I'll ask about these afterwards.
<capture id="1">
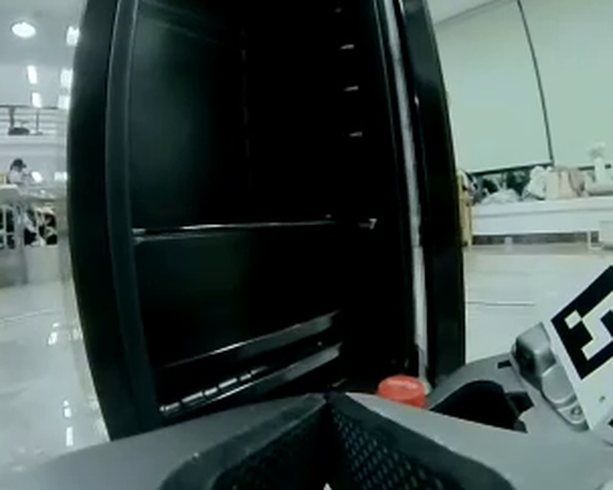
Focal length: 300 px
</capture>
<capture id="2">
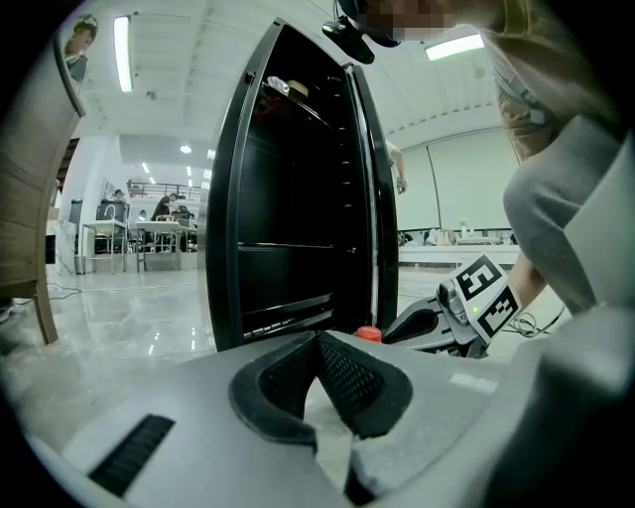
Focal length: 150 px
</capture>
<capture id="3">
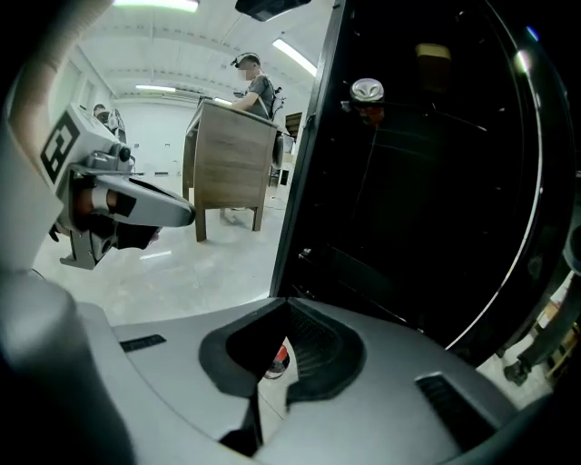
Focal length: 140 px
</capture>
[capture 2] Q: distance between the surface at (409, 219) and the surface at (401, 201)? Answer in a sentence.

The vector from the surface at (409, 219) to the surface at (401, 201) has a length of 0.46 m.

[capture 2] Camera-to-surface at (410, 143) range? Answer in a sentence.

The camera is separated from the surface at (410, 143) by 2.54 m.

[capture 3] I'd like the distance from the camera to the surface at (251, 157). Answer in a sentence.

The camera is separated from the surface at (251, 157) by 0.74 m.

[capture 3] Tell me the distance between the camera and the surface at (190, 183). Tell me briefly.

The depth at the surface at (190, 183) is 1.13 m.

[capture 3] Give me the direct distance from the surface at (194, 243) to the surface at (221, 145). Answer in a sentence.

The surface at (194, 243) and the surface at (221, 145) are 0.55 m apart.

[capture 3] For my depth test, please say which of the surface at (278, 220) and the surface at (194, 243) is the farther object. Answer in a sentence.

When the surface at (278, 220) and the surface at (194, 243) are compared by camera distance, the farther is the surface at (278, 220).

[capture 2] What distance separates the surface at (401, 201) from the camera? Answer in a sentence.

The image puts the surface at (401, 201) at a depth of 3.11 m.

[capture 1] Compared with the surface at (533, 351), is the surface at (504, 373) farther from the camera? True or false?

True.

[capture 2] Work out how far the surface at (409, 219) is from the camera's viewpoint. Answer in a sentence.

The z-distance from the camera to the surface at (409, 219) is 3.03 m.

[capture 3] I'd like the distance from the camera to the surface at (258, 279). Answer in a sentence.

The camera is separated from the surface at (258, 279) by 0.56 m.

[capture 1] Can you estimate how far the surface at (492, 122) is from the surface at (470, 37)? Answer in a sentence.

From the surface at (470, 37) to the surface at (492, 122) it is 1.07 m.

